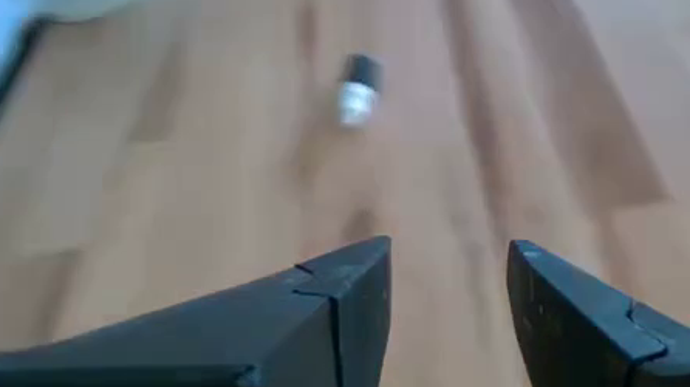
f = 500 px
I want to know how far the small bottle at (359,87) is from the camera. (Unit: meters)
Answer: 0.295
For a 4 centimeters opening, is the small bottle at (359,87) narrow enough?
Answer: yes
